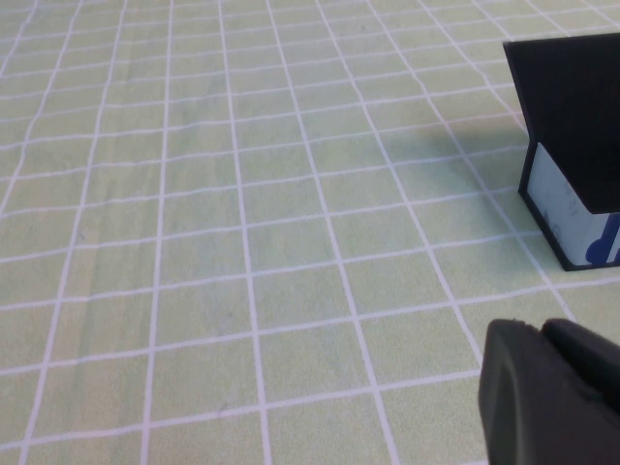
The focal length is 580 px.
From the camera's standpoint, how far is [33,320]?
0.291 meters

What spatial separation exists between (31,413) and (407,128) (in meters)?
0.281

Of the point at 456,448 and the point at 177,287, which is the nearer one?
the point at 456,448

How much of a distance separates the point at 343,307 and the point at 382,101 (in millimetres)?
198

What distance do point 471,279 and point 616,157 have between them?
9.8 centimetres

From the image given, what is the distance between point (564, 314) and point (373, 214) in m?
0.113

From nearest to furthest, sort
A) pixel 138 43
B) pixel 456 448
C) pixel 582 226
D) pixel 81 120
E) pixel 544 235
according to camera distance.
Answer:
1. pixel 456 448
2. pixel 582 226
3. pixel 544 235
4. pixel 81 120
5. pixel 138 43

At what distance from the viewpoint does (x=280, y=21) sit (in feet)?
1.762

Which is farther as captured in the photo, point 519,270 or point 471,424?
point 519,270

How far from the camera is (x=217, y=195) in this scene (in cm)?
35.6

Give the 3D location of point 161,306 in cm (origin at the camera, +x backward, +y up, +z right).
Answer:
(-29.3, -3.3, -7.2)

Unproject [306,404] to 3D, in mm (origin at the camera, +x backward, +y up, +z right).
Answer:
(-249, -70, 0)

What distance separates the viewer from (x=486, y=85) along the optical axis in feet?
1.432

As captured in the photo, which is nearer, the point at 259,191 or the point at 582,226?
the point at 582,226

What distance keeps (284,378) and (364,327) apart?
0.151 feet

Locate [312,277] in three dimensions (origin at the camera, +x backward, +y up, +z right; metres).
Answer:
(-0.303, -0.019, 0.003)

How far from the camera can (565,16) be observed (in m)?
0.520

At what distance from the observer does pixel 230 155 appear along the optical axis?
38.5cm

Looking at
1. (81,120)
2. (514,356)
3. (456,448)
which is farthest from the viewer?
(81,120)

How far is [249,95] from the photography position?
0.442 meters

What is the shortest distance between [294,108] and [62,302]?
21.3cm

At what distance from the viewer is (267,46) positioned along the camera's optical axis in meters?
0.503

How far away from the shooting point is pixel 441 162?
0.369 metres
